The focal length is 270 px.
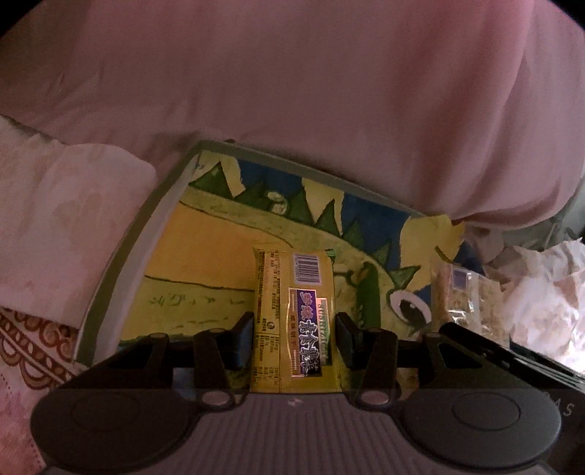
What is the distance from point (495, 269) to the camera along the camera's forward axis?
37.0 cm

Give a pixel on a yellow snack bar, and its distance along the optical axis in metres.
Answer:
(293, 314), 0.142 metres

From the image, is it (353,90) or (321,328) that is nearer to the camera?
(321,328)

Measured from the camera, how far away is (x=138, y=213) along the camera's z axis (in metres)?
0.159

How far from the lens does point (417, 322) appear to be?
22.5cm

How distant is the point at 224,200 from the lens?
249mm

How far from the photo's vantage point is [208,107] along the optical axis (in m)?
0.315

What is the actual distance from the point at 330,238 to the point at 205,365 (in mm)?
210

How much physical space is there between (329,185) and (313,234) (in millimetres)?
75

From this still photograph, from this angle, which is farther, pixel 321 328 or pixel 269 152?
pixel 269 152

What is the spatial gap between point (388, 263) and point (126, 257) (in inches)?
9.57

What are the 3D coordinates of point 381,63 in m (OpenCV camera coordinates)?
(0.110, -0.245, 0.273)

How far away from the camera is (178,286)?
167 millimetres

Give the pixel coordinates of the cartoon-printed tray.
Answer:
(121, 263)

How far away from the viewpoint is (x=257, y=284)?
0.152 meters

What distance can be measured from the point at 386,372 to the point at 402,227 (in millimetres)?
283

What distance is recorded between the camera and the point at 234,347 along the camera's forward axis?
104 mm

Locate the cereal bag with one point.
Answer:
(464, 296)

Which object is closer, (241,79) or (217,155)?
(217,155)

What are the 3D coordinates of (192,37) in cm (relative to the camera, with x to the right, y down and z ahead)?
(-14.0, -29.2, 25.9)
